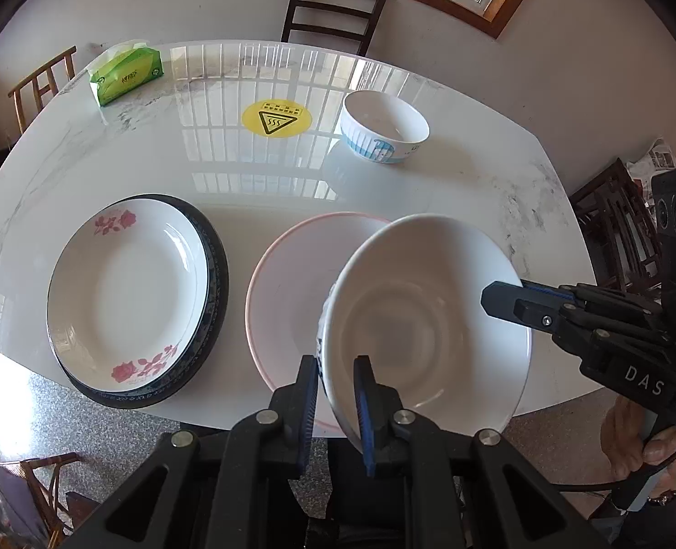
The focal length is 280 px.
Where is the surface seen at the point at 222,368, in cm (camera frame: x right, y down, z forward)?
(-9.6, 7.8, 20.8)

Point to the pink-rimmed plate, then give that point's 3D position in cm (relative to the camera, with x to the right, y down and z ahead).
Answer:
(284, 292), at (-3.4, 1.1, 17.7)

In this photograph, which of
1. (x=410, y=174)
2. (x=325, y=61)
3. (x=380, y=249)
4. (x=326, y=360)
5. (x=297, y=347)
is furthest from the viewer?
(x=325, y=61)

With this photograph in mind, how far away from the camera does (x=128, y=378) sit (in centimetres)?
16.0

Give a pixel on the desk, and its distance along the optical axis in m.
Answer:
(467, 187), 0.380 m

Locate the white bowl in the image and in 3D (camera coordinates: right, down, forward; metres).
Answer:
(411, 319), at (0.043, 0.026, 0.157)

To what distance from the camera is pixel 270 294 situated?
17.2cm

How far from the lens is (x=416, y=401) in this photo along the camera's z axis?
150 mm

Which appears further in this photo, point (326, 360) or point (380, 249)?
point (380, 249)

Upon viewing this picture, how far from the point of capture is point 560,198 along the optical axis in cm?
49.6

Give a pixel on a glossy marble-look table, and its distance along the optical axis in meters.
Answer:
[257,174], 0.292 meters

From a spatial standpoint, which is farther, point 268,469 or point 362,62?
point 362,62

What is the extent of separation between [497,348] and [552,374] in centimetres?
28.9

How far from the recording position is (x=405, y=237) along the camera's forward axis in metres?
0.13

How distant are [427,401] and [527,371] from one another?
0.207 ft

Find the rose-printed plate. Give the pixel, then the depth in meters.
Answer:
(125,292), 0.195 meters

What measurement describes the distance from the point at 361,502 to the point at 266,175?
0.43 m

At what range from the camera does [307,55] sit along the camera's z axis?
446 millimetres

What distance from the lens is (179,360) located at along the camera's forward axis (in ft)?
0.55

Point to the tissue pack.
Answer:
(127, 76)

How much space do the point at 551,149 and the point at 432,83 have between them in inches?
53.94

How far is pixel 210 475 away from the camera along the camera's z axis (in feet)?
0.19

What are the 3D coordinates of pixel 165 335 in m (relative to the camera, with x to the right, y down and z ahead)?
(-0.139, 0.048, 0.191)
